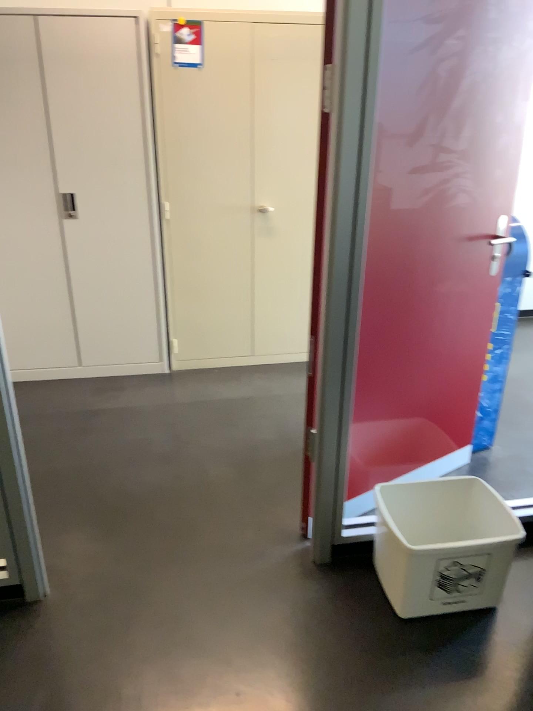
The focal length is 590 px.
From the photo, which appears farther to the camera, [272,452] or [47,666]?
[272,452]

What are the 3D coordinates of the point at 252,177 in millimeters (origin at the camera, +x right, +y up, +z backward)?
(-70, 930, -3248)

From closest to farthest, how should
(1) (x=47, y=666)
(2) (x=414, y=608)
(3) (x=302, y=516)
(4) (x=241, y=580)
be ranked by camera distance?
1. (1) (x=47, y=666)
2. (2) (x=414, y=608)
3. (4) (x=241, y=580)
4. (3) (x=302, y=516)

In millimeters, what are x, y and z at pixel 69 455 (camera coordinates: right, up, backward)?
(-897, -493, -2715)

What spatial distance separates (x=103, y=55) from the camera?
2850 mm

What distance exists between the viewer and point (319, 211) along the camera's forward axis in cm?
170

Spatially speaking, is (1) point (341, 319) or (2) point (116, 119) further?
(2) point (116, 119)

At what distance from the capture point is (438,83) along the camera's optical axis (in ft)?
6.17

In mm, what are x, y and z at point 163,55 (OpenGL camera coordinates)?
(-498, 1432, -2908)

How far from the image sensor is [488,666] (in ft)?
5.75

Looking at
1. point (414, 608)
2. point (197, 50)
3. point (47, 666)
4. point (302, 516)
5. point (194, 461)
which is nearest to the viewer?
point (47, 666)

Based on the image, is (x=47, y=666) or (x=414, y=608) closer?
(x=47, y=666)

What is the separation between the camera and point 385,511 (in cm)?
209

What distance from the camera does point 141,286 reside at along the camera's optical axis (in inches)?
131

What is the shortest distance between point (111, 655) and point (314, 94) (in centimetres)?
274

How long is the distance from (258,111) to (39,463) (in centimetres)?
206

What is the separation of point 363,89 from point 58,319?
225 cm

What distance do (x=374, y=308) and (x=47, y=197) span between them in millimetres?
1908

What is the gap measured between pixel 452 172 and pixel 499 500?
1.19 meters

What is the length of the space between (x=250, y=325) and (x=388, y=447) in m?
1.43

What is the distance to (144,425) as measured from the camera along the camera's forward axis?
2.98 m

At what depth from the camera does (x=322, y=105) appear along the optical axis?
62.0 inches

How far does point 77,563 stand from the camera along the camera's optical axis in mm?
2100
